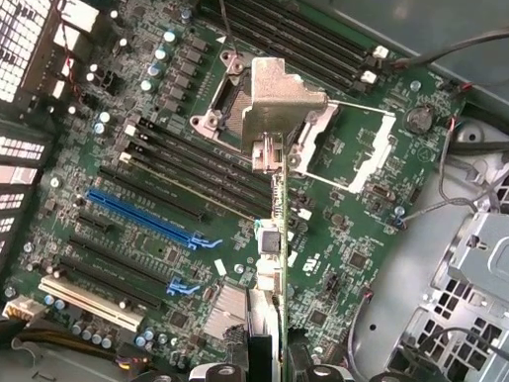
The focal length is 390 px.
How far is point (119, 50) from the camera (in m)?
0.303
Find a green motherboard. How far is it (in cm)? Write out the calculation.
Position in the image: (147, 157)
Endpoints: (74, 115), (387, 257)
Span in the image = sqrt((387 - 74)^2 + (257 - 115)^2) = 344 px
Actual span: about 28.2 cm
Depth = focal length * actual span / span in the image = 390 * 28.2 / 344 = 32.0 cm
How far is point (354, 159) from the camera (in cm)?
31.8
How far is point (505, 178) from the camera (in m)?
0.325
